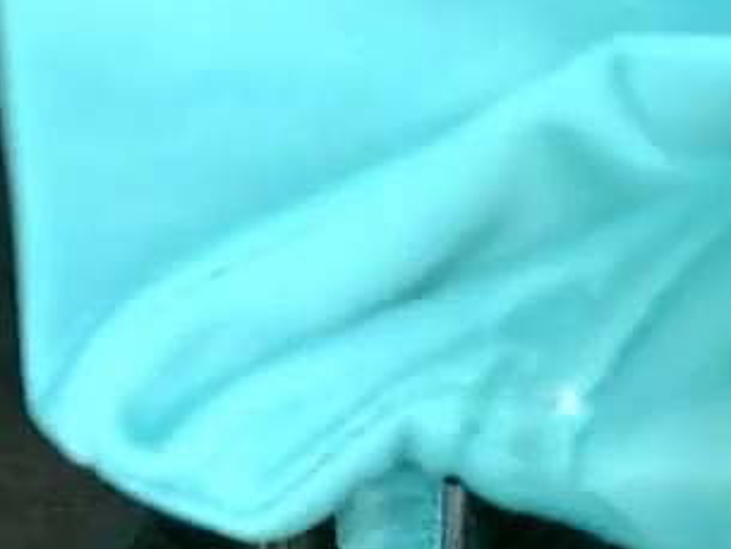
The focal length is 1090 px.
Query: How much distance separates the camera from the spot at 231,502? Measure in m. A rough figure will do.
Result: 0.11 meters
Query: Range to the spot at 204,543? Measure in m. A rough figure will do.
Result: 0.11 meters
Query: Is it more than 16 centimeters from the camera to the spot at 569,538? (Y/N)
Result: N
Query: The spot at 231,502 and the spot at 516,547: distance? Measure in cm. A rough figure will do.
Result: 3 centimeters
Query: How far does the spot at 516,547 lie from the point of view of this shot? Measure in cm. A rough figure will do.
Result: 11 centimeters
